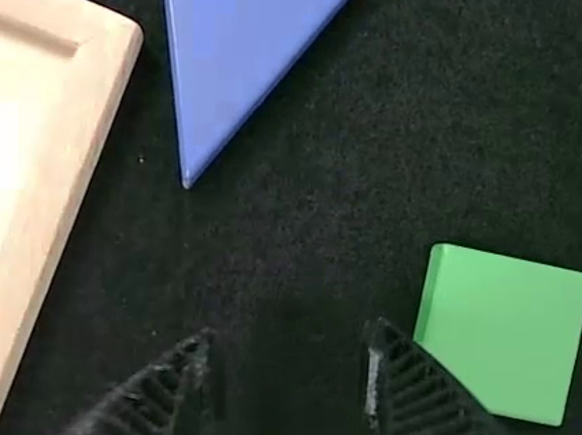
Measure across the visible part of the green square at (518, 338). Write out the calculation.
Real size ≈ 3.6 cm
Endpoints: (417, 317), (576, 351)
Apparent size = √((576 - 417)² + (351 - 317)²) = 163 px
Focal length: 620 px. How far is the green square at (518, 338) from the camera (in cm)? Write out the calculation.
Distance from the camera = focal length × real size / apparent size = 620 × 3.6 / 163 = 13.7 cm
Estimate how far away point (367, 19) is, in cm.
14.6
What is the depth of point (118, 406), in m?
0.10
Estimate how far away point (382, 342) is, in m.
0.12
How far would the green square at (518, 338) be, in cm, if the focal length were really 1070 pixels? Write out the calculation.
Distance from the camera = focal length × real size / apparent size = 1070 × 3.6 / 163 = 23.6 cm
